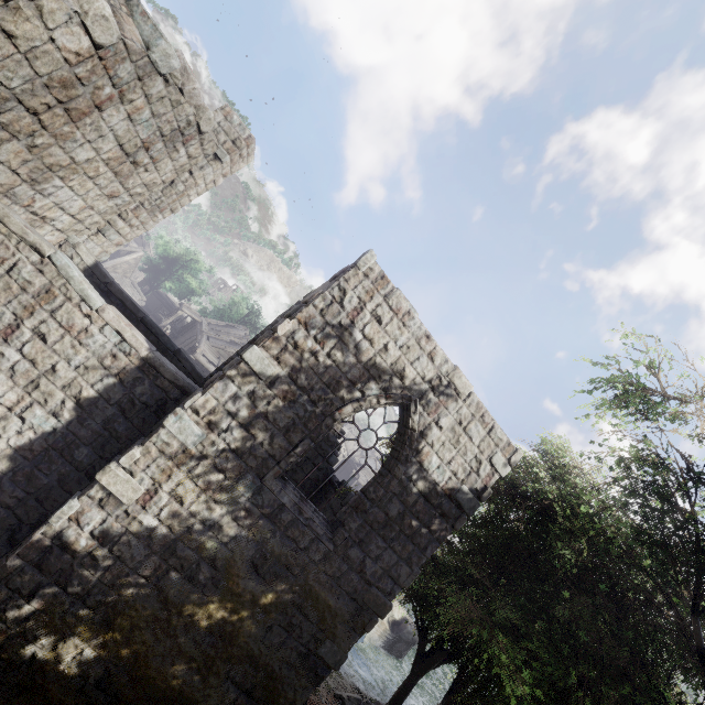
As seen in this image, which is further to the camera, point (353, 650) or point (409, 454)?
point (353, 650)

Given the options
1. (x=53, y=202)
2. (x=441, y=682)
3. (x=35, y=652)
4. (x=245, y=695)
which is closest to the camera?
(x=35, y=652)

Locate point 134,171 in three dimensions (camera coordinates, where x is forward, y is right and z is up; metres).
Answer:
(8.89, -5.49, 4.57)

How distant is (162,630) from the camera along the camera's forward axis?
20.3ft

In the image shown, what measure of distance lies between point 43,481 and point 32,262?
13.5ft

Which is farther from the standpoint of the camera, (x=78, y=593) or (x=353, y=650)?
(x=353, y=650)

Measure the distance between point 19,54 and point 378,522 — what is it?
31.9ft

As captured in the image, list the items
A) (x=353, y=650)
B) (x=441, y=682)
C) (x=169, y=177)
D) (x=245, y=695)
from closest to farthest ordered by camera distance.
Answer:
(x=245, y=695) < (x=169, y=177) < (x=353, y=650) < (x=441, y=682)

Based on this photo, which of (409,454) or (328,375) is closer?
(328,375)

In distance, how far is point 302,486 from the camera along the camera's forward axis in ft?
41.2

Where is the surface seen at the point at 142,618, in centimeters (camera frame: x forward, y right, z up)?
(609, -363, -460)

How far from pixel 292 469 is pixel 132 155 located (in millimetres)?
10175

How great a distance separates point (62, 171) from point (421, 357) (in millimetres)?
8466

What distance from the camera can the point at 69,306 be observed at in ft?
22.1

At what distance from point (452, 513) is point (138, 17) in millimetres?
11483

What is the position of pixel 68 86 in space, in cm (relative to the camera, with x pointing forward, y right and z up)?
(589, -474, 445)

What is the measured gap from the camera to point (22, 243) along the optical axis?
6.48 metres

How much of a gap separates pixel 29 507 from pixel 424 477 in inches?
304

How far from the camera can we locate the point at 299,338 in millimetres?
6797

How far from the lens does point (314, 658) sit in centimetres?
707

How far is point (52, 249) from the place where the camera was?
661cm

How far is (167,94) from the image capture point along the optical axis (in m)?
7.49

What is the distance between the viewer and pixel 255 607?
6.68 metres
